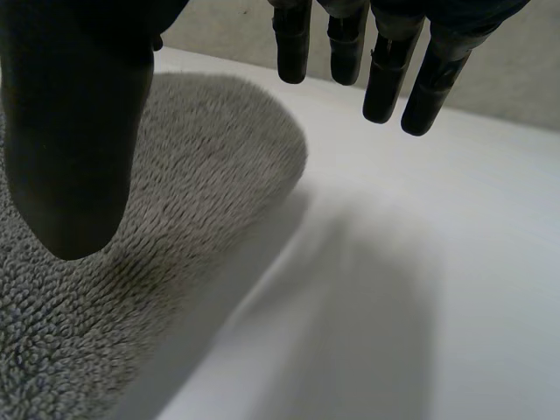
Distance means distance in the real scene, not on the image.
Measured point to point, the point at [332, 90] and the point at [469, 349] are 0.495 m apart.
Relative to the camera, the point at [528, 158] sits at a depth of 0.450 m.
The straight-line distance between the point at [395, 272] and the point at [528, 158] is 0.313 m.
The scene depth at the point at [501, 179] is 0.404 m.
